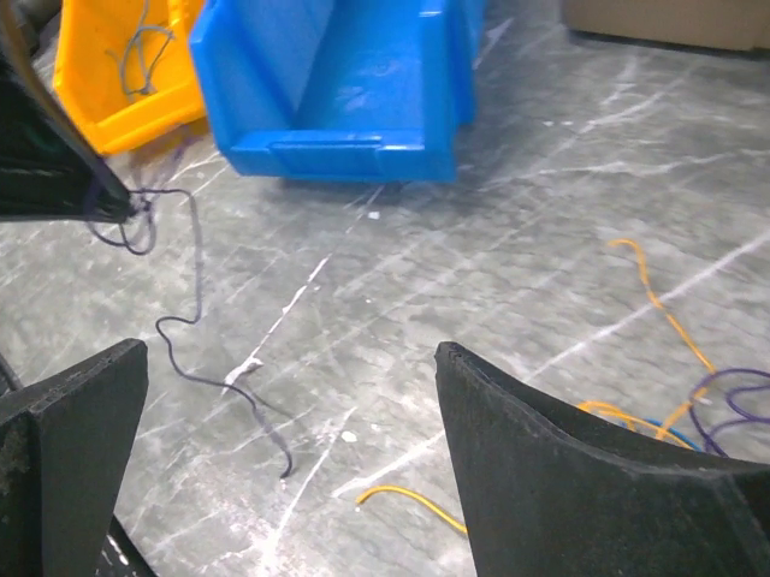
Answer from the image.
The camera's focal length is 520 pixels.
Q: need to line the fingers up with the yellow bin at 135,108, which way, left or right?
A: left
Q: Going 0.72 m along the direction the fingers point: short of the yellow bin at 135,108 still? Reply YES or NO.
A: NO
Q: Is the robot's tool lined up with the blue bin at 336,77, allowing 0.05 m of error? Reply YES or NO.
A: NO
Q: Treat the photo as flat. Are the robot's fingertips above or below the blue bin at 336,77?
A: below
